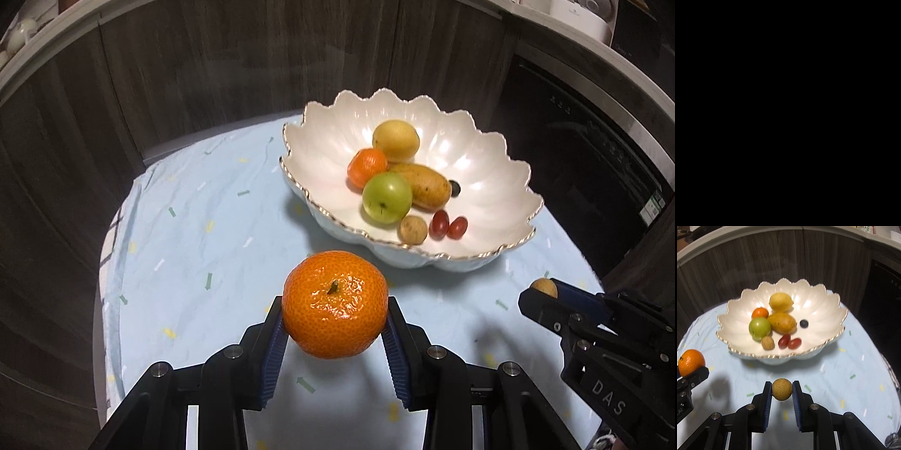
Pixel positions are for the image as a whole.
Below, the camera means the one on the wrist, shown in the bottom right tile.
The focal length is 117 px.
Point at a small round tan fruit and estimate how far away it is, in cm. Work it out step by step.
Pixel: (782, 389)
Opposite edges: (782, 378), (782, 401)
Span in the image = 401 - 378 = 23 px
Physical span ≈ 2.3 cm
Depth = focal length * physical span / span in the image = 117 * 2.3 / 23 = 11.7 cm
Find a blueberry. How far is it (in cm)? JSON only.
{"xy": [804, 323], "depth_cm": 26.2}
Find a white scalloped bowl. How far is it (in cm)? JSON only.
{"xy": [824, 303], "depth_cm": 27.0}
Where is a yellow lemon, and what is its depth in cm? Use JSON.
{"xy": [780, 302], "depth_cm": 27.1}
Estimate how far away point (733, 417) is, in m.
0.067
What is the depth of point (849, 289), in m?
0.564
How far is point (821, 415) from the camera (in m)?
0.065
